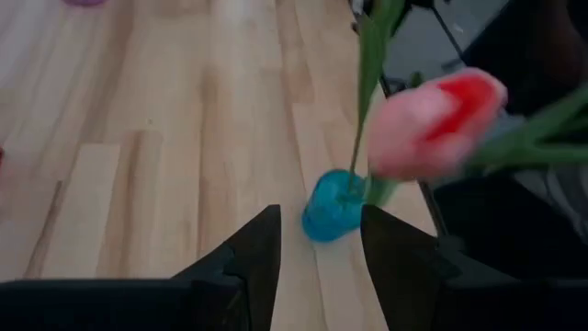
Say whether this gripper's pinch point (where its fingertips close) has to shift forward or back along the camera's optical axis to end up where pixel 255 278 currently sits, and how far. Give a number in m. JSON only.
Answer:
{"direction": "back", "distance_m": 0.043}

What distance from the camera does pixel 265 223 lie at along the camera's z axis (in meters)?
0.087

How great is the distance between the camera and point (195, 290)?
0.120ft

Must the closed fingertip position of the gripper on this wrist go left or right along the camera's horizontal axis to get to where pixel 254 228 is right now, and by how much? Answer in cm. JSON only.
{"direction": "left", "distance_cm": 2.2}

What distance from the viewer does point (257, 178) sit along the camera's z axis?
0.398 m

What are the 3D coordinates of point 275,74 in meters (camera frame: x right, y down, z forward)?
(-0.036, -0.163, 0.514)

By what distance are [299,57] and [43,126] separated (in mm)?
402

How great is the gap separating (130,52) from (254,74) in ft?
0.616

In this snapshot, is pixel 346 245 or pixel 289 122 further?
pixel 289 122

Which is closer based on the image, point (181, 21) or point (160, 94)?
point (160, 94)

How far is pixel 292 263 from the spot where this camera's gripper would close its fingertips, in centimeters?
26.1

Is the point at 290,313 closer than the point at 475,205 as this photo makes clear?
Yes

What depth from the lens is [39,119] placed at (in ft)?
1.147

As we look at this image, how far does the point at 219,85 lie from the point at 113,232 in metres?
0.258

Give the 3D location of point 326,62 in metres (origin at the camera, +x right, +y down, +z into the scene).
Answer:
(0.059, -0.203, 0.572)

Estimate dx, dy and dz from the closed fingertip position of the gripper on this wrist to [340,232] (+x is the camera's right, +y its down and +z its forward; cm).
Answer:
(3.8, 5.0, 21.3)

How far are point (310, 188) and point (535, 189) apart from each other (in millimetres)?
752

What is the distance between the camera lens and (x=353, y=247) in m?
0.387

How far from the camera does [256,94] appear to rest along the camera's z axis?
47.6 centimetres

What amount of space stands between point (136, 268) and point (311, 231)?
7.56 inches

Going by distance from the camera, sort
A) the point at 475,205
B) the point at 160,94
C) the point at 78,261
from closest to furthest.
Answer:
the point at 78,261, the point at 160,94, the point at 475,205

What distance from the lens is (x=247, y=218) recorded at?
0.365 metres

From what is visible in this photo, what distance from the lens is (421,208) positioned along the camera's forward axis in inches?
17.95

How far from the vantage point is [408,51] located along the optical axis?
7.563 ft

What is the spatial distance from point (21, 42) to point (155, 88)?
0.585 ft

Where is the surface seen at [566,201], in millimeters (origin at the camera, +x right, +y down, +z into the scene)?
(725, 90, 789)

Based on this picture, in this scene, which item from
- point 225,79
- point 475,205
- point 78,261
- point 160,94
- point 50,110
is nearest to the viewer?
point 78,261
